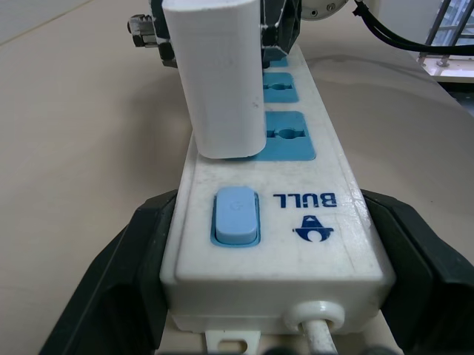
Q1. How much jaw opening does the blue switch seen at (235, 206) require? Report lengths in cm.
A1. 1.1 centimeters

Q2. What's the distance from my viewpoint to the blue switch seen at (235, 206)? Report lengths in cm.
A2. 7.9 centimeters

